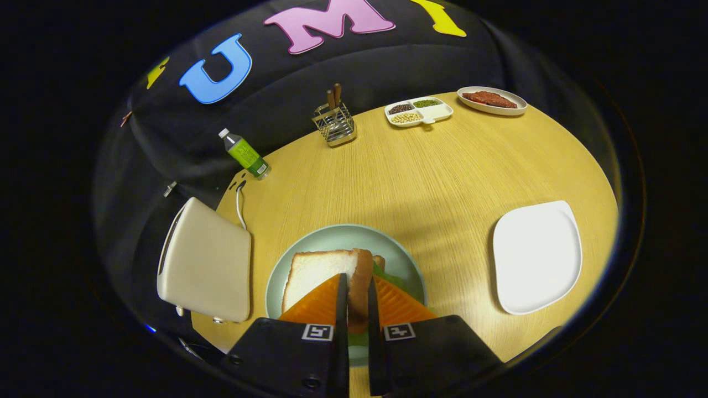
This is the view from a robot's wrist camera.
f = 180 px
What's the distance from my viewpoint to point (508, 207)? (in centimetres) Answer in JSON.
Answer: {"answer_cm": 17.4}
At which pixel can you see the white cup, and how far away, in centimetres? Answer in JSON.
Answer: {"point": null, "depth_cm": null}
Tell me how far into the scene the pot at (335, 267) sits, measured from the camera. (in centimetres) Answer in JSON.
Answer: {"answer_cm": null}
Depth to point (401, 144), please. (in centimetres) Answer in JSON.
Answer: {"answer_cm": 33.1}
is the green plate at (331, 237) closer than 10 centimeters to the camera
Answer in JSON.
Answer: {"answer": false}
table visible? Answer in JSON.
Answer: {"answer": true}
